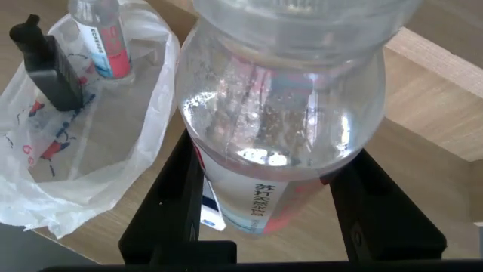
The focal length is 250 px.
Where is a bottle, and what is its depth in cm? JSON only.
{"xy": [49, 69], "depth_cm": 31.2}
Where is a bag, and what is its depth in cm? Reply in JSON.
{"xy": [78, 153], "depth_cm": 36.9}
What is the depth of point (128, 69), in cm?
41.5
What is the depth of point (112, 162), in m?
0.373
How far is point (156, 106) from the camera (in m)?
0.339
